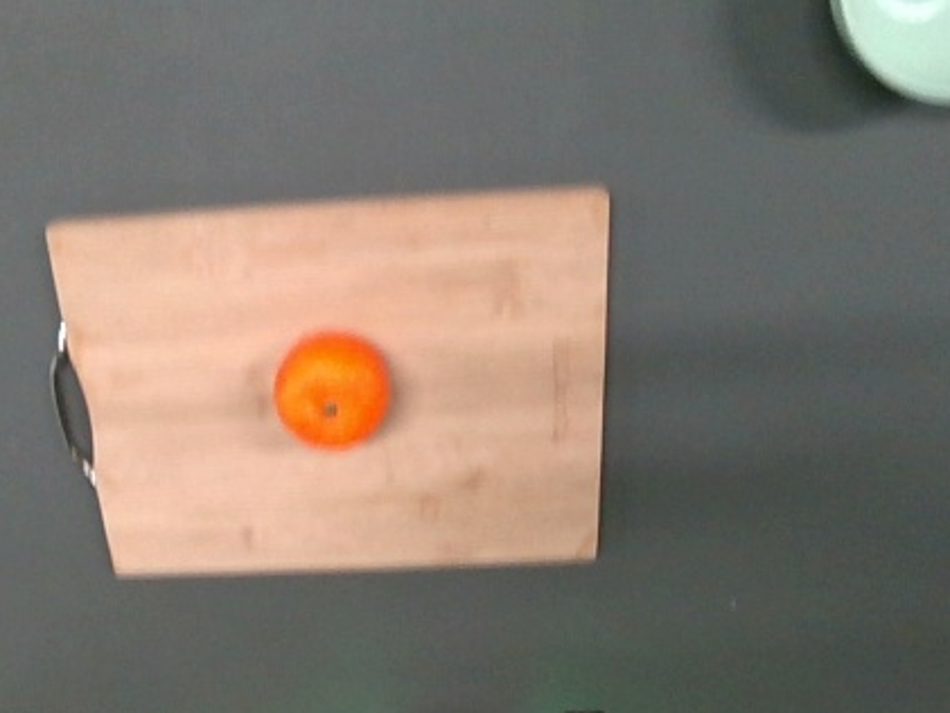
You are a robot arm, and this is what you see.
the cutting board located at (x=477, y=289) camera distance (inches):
20.4
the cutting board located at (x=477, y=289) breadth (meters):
0.324
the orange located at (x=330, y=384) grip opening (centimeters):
6.6
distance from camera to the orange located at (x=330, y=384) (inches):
19.3
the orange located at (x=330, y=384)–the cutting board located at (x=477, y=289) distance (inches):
4.2
